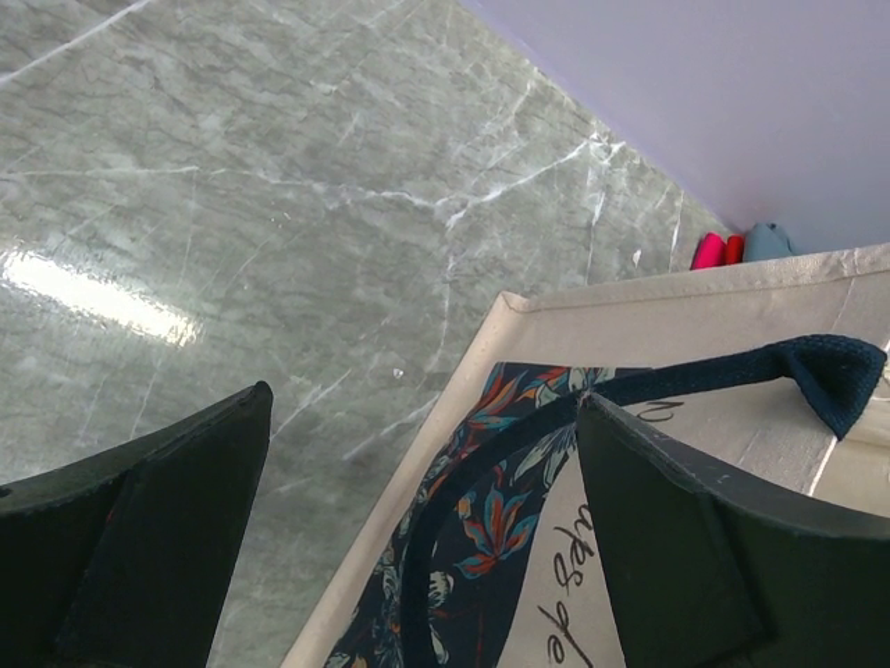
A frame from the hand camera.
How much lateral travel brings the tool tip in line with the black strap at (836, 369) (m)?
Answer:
0.13 to the right
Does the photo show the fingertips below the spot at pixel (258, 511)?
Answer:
no
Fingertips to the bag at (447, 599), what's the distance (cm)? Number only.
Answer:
15
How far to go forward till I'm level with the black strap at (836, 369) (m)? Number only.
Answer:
0.02
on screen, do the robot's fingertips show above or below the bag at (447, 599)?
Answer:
above
